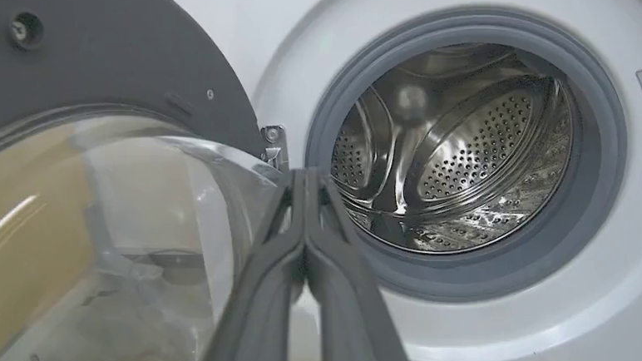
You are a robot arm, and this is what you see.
In this image, is the spot at pixel (360,131) over 70 inches away from the camera?
Answer:
No.
Judging by depth only, is the spot at pixel (491,292) nearer to the viewer than the spot at pixel (44,106)?
Answer:
No.
Is the spot at pixel (611,180) nearer the camera than the spot at pixel (446,156), or is it the reverse?
Answer:
The spot at pixel (611,180) is closer to the camera.
Which is further into the scene, the spot at pixel (455,343) or the spot at pixel (623,229)?
Answer:
My answer is the spot at pixel (455,343).
Distance of the spot at pixel (44,106) relative to the spot at pixel (623,229) (inches)?
Answer:
The distance is about 21.3 inches.
